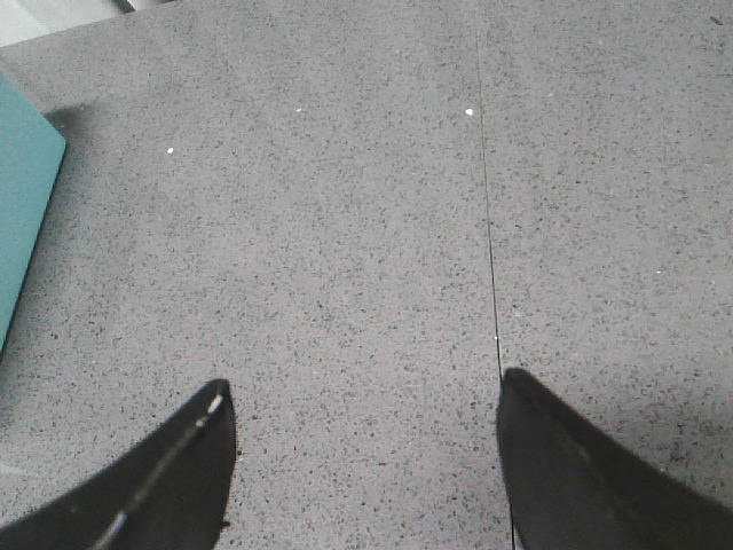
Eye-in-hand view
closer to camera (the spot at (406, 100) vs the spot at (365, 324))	The spot at (365, 324).
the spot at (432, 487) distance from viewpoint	31.8 cm.
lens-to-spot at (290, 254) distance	42.3 cm.
